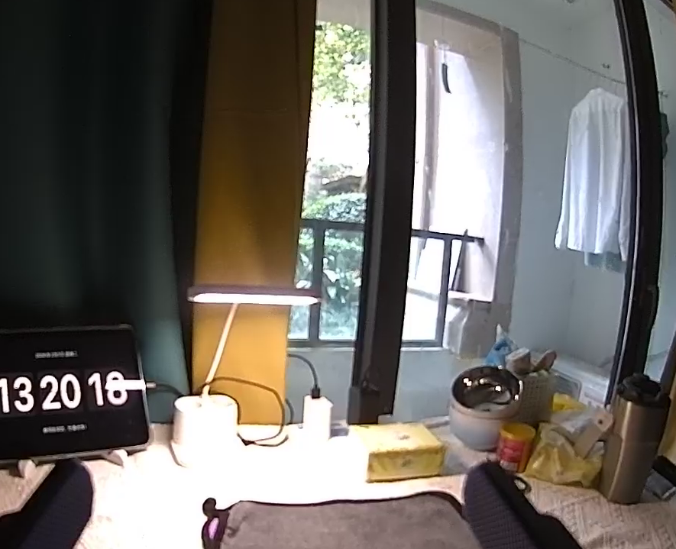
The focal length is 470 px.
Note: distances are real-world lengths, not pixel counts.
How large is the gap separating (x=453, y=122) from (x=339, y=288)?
1.169m

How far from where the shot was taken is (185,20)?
556 millimetres

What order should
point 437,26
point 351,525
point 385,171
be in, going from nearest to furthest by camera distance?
point 351,525 < point 385,171 < point 437,26

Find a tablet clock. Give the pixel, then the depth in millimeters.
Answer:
(60, 393), 535 millimeters

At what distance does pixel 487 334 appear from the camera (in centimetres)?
257.8

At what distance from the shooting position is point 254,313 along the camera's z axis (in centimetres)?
65.3

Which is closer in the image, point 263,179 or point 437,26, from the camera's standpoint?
point 263,179

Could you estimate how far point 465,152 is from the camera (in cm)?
257.0

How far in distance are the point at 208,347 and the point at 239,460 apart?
0.558 ft

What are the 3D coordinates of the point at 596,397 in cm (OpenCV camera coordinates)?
(129.1, 54.7, 198.9)

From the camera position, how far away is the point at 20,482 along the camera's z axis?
1.429 feet

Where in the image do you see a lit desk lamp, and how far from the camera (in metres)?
(205,427), 0.612 metres

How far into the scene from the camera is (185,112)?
0.591 meters

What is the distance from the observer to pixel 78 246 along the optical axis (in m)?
0.599

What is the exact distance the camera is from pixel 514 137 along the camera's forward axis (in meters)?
2.509

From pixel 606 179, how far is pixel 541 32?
122.5 cm

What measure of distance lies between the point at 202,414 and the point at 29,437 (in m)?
0.246

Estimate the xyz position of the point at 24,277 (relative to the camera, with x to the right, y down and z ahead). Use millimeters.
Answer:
(-445, -8, 561)

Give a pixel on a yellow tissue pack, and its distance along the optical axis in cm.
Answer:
(404, 450), 59.7 cm

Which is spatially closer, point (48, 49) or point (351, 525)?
point (351, 525)
